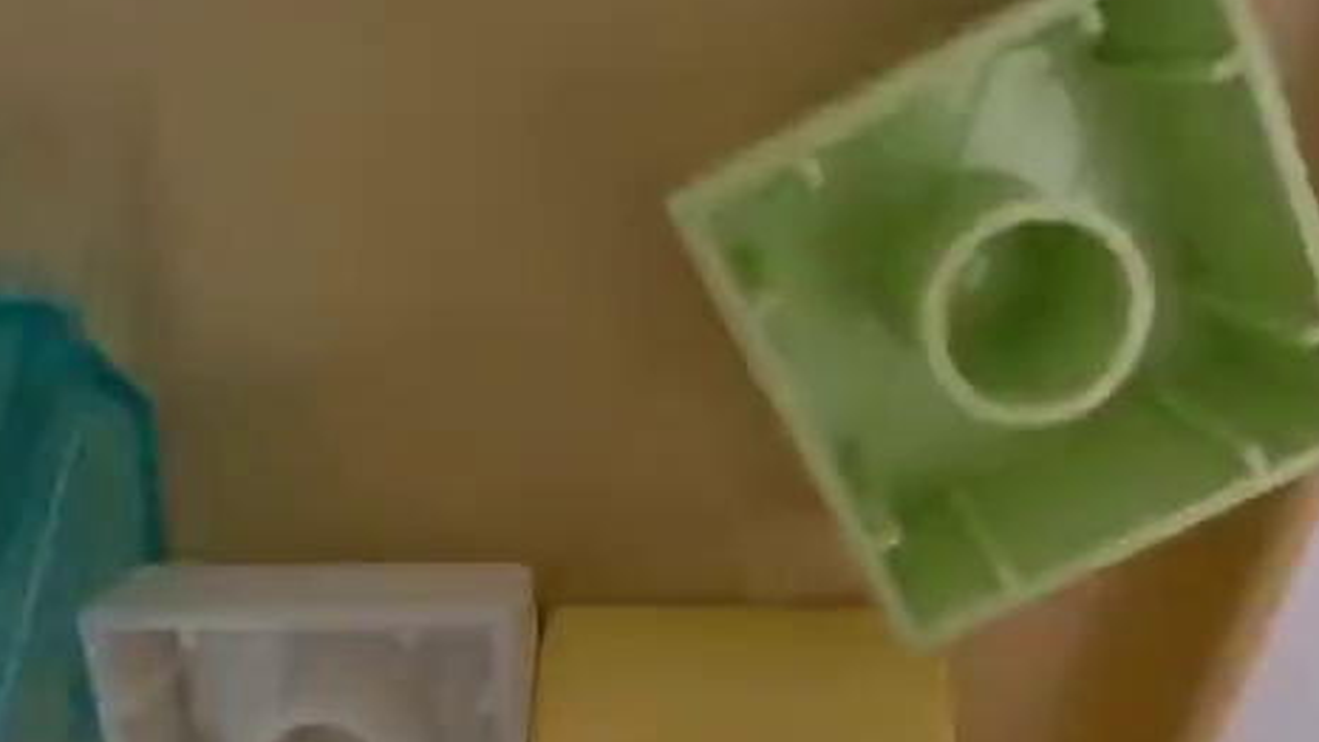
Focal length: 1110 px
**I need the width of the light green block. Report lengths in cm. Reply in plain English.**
The real width of the light green block is roughly 3.1 cm.

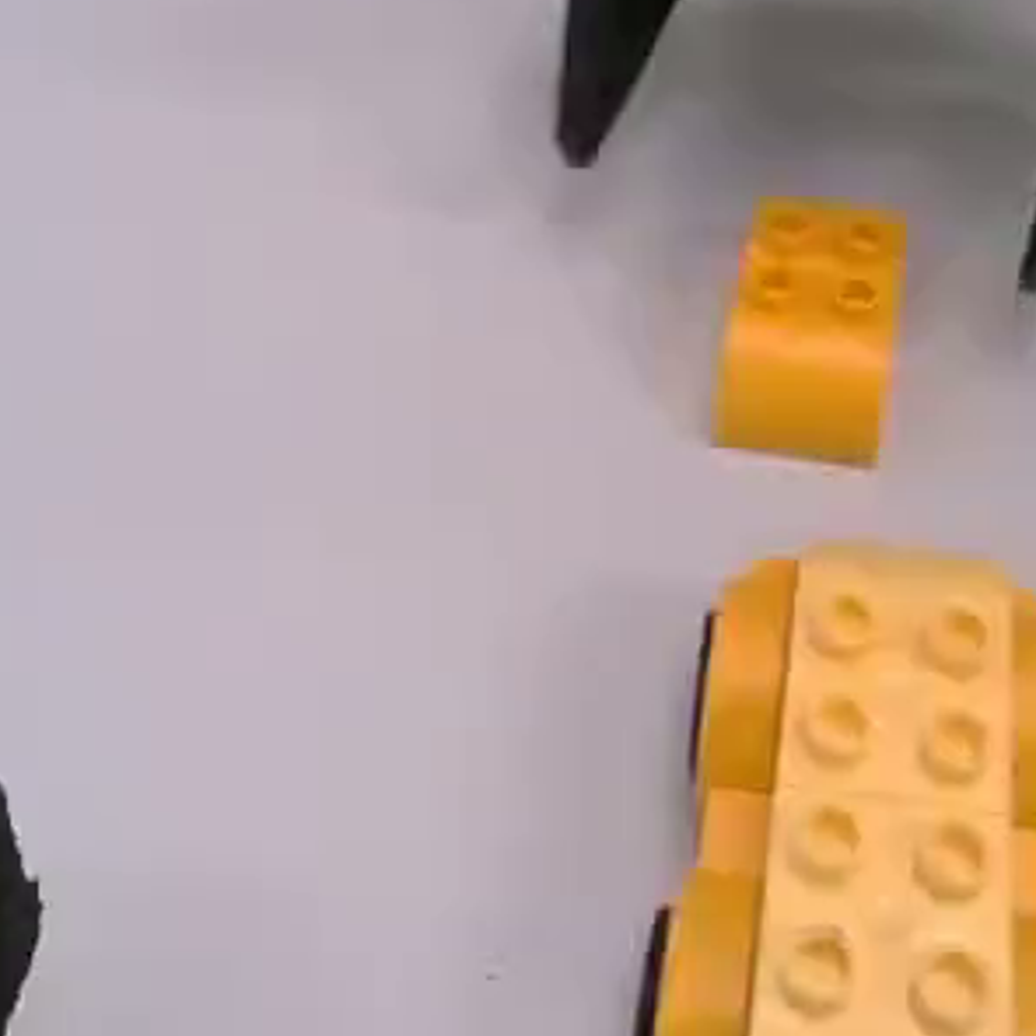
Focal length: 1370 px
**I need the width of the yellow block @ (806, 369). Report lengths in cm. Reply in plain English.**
The real width of the yellow block @ (806, 369) is roughly 3.1 cm.

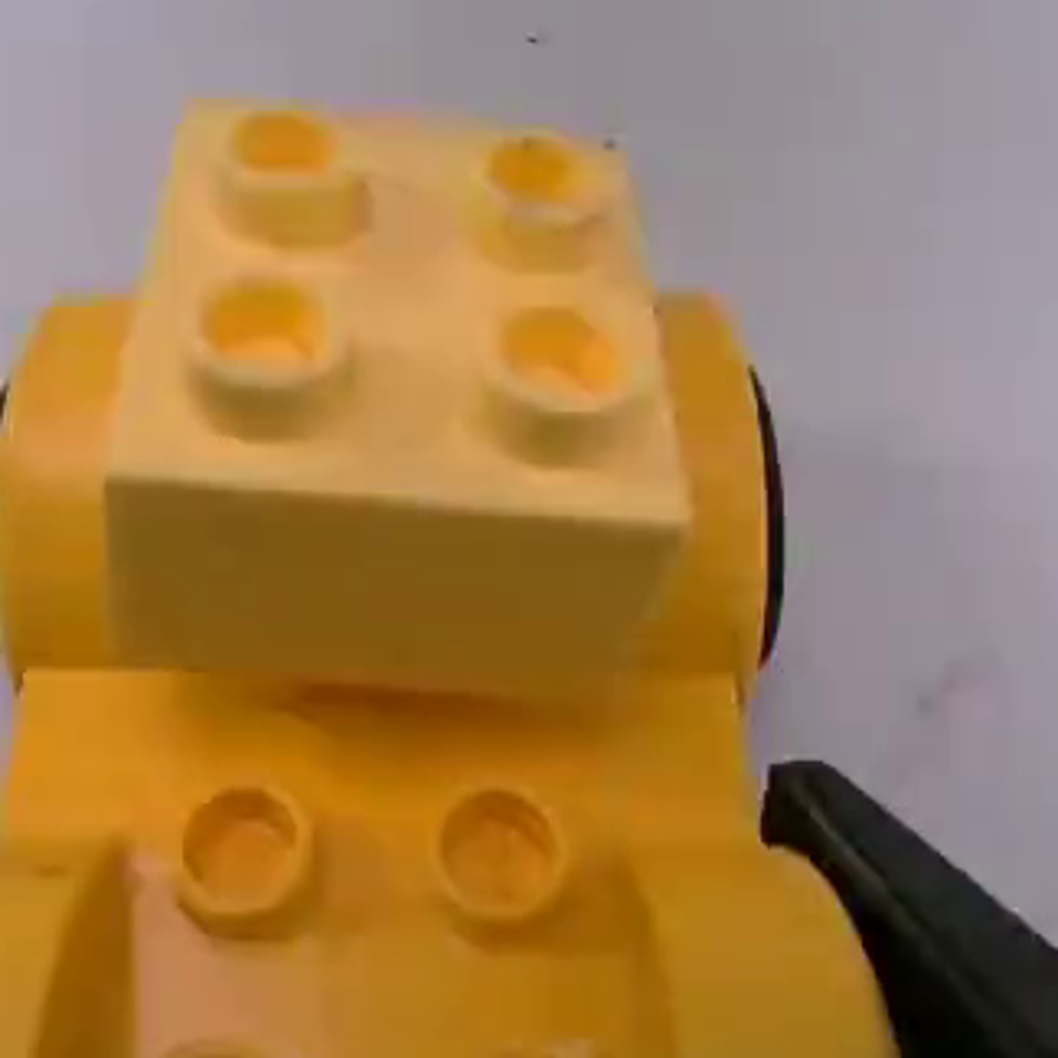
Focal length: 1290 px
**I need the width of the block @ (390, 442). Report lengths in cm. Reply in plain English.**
The real width of the block @ (390, 442) is roughly 3.2 cm.

